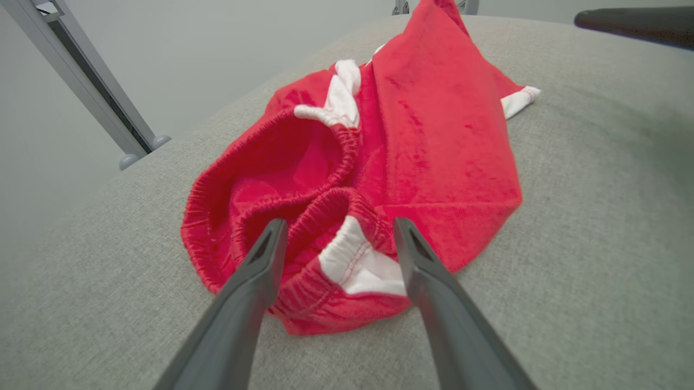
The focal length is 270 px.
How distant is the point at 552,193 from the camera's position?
16.2cm

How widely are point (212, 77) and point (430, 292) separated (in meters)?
0.662

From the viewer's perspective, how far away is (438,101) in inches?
6.72

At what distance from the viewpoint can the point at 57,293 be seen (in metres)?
0.153

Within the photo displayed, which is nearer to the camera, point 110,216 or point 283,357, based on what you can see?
point 283,357

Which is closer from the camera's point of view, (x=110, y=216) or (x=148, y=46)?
(x=110, y=216)

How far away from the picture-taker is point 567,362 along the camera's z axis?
0.350 ft

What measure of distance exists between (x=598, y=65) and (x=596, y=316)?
297 millimetres

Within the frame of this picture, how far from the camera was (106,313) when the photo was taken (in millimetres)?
137

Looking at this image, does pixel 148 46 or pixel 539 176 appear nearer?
pixel 539 176

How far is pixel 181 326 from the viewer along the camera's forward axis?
5.01 inches

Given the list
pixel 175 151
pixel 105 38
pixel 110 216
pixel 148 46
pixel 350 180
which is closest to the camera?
pixel 350 180

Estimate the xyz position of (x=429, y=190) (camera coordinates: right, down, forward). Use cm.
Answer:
(4.2, -0.7, 13.6)

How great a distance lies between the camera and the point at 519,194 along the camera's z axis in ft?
0.441

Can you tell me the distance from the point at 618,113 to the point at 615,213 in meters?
0.125

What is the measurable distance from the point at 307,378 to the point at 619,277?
0.159m

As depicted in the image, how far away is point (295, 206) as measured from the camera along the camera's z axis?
0.126 m

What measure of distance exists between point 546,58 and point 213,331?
39.5cm

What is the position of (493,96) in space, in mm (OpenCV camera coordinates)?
(97, -72, 176)

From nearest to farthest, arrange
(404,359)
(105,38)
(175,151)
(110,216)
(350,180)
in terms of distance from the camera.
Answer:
1. (404,359)
2. (350,180)
3. (110,216)
4. (175,151)
5. (105,38)

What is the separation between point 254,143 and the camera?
0.441 feet

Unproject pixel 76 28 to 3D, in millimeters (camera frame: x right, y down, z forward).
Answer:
(-411, -266, 377)

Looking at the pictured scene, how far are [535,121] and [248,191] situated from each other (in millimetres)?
222
